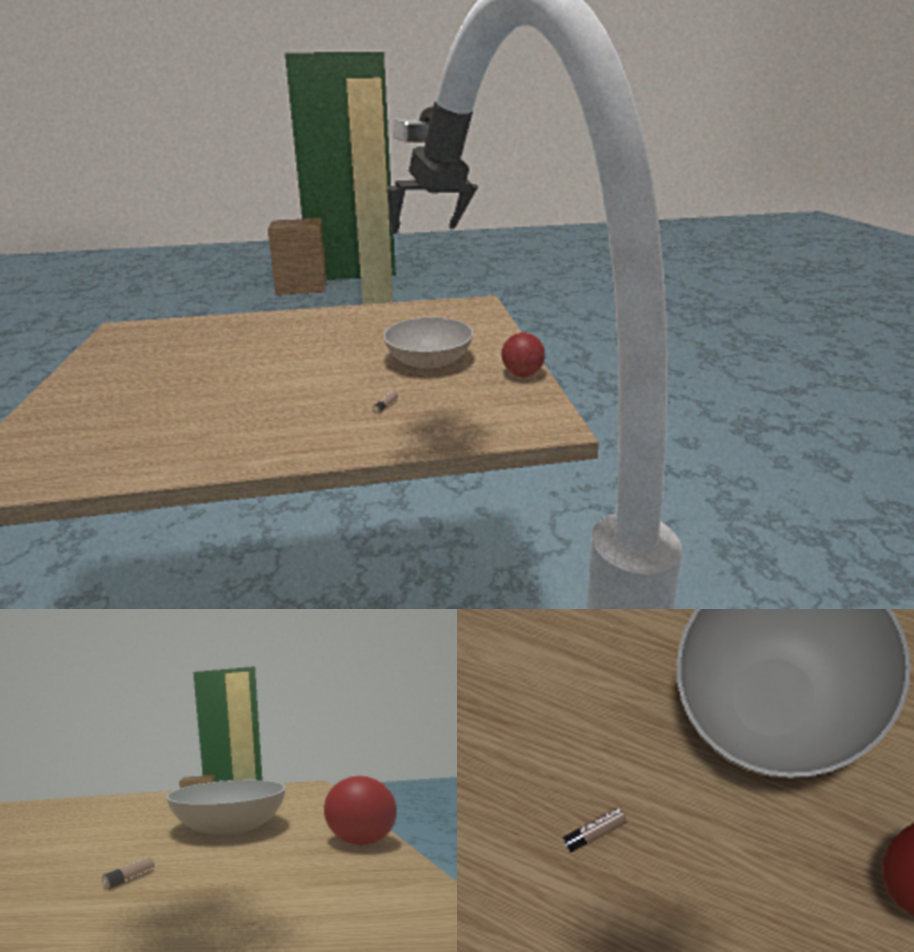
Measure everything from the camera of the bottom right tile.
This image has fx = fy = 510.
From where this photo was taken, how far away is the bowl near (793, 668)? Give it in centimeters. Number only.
44.2
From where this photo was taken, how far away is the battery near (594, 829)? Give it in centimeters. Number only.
38.1
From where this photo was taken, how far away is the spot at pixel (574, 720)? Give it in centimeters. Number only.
42.0
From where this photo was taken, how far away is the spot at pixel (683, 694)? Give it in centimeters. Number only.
37.6
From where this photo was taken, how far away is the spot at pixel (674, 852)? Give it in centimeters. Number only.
39.5
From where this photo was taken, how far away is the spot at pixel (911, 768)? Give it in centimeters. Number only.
43.0
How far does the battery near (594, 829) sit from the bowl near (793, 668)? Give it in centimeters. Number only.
20.3
